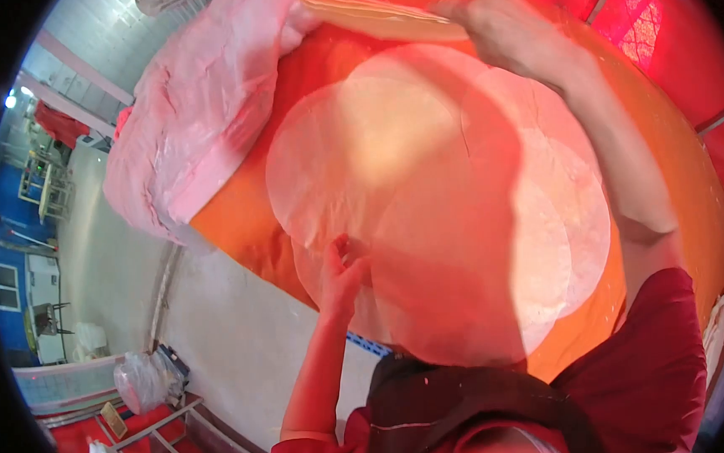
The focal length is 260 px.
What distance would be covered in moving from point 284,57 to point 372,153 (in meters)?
0.358

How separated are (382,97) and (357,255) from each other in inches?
12.26

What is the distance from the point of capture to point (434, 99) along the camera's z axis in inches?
17.87

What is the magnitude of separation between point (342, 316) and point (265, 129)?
0.404 meters

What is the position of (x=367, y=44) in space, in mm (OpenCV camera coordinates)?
(6, -425, 492)

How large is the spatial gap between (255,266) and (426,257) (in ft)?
1.019

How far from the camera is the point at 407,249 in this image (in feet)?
1.351

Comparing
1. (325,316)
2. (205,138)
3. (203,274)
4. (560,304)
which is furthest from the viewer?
(203,274)

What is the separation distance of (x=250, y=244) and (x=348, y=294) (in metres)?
0.249

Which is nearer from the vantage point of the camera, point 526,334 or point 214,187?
point 526,334

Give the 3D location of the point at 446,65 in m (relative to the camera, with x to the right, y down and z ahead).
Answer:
(0.180, -0.354, 0.465)

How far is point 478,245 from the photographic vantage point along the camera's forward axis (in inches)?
15.71

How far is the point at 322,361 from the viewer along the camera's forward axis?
0.988ft

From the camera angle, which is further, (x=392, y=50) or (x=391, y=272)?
(x=392, y=50)

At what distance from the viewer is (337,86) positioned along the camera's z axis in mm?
485

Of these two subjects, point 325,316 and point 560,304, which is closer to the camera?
point 325,316

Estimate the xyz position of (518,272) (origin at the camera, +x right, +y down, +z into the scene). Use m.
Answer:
(0.268, 0.079, 0.379)

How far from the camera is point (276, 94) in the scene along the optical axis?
1.633 ft

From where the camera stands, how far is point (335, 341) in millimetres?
308

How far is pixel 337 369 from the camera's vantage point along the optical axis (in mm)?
318

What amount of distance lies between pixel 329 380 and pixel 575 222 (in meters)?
0.519

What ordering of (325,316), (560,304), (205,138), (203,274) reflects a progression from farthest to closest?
(203,274) > (205,138) > (560,304) > (325,316)

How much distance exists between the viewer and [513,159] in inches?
16.33
